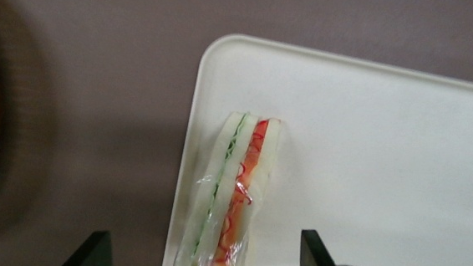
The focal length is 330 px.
**Question:** How far from the tips of my gripper is the tray near x=378, y=181? Round it. Not visible? Then just say null.
**Answer:** approx 8 in

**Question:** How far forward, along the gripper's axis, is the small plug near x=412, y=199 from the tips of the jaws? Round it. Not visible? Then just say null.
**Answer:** null

